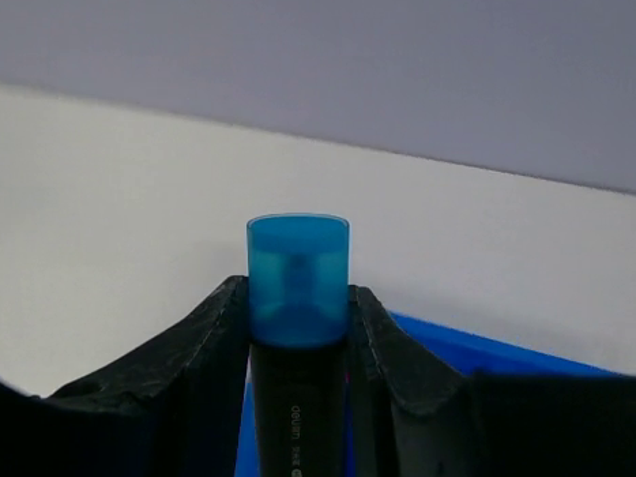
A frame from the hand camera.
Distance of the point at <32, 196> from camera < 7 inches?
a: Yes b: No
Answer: b: No
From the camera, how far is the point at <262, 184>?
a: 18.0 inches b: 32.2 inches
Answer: a: 18.0 inches
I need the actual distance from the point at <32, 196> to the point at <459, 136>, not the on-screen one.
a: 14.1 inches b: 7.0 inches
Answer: a: 14.1 inches
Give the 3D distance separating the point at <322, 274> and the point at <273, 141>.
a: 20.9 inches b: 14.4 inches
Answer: b: 14.4 inches
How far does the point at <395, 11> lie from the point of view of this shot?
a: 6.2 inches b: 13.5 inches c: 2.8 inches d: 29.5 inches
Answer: b: 13.5 inches
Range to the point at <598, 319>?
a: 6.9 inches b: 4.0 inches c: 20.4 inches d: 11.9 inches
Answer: c: 20.4 inches
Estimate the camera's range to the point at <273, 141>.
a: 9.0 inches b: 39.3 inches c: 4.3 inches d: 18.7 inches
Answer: d: 18.7 inches
